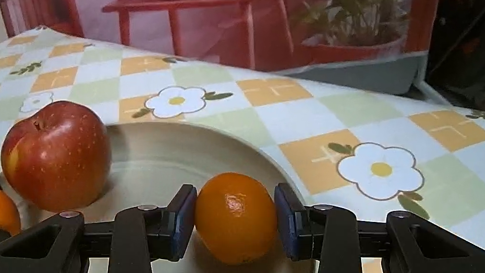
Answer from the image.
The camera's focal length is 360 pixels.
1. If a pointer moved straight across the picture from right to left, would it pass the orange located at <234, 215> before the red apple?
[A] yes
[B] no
A
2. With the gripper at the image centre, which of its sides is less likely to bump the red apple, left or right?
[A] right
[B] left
A
